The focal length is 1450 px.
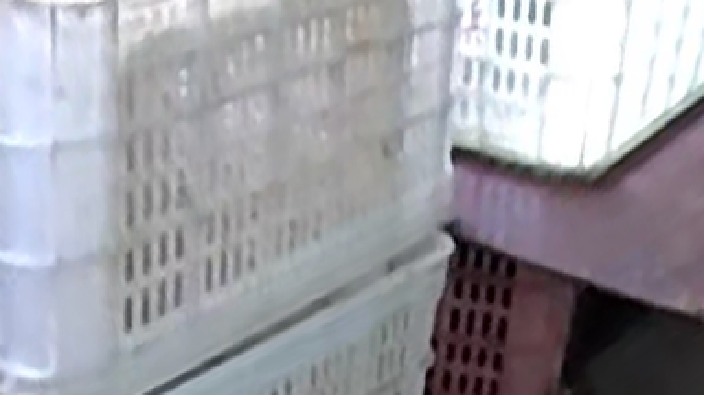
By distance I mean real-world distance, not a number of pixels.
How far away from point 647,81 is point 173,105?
0.688m

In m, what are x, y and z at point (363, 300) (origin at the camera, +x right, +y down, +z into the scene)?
(0.009, 0.084, 1.186)

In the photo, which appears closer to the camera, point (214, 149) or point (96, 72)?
point (96, 72)

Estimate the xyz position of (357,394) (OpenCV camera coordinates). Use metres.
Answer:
(0.005, 0.166, 1.225)

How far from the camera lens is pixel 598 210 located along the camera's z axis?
4.618 feet

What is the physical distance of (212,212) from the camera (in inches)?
40.41

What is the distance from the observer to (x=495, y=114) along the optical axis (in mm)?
1434

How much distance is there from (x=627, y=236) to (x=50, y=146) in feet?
2.139

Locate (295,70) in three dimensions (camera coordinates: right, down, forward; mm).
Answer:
(-41, -93, 1073)

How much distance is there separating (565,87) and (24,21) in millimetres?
683

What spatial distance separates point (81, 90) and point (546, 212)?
2.138ft

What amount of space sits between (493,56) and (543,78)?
5.3 cm

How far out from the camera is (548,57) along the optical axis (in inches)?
55.23

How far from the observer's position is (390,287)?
1.210 m

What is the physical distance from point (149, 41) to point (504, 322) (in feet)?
2.184

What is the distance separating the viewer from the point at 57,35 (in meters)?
0.846

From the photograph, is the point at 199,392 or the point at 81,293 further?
the point at 199,392

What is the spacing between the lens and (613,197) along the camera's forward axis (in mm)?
1433

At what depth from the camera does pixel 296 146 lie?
110.3 centimetres

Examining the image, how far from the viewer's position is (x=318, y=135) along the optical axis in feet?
3.695
